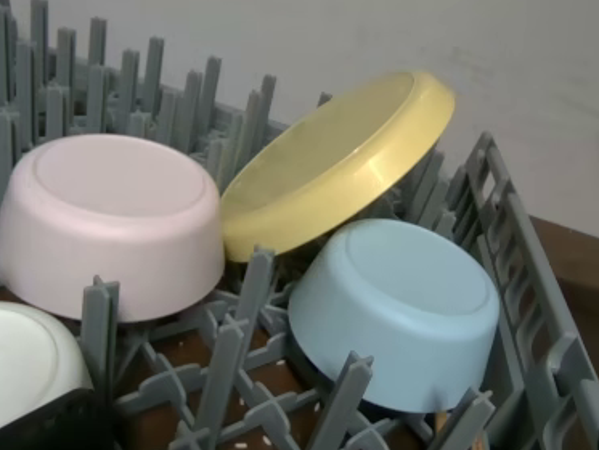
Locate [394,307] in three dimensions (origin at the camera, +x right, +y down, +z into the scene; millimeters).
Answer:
(44, 38, 239)

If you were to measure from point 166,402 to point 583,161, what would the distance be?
522 millimetres

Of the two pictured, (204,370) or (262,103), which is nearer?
(204,370)

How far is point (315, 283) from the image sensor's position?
26.9 centimetres

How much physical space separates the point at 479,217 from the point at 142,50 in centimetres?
41.1

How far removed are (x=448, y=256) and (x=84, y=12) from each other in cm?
50.1

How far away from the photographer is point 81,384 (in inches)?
6.40

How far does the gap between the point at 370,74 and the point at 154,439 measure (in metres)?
0.437

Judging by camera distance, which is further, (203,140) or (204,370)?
(203,140)

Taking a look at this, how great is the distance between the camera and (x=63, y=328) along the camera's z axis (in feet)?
0.572

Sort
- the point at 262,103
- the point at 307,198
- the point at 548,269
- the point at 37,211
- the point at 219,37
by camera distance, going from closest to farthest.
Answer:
the point at 37,211 < the point at 307,198 < the point at 548,269 < the point at 262,103 < the point at 219,37

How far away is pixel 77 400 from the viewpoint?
0.089 m

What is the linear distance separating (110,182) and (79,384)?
12.7 centimetres

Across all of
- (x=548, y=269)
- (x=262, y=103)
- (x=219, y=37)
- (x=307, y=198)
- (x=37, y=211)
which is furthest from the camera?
(x=219, y=37)

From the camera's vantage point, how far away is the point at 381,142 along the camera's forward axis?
10.58 inches

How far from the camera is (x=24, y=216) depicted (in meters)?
0.242

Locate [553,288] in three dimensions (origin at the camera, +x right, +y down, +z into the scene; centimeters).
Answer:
(14.4, 3.6, 28.3)

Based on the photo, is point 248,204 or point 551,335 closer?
point 551,335

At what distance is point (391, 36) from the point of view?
0.544 meters

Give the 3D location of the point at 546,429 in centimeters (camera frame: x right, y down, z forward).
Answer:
(11.8, 9.8, 23.7)

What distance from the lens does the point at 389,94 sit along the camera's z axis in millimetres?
324

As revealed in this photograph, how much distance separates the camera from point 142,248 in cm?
24.4

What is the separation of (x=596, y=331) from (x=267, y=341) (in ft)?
0.987
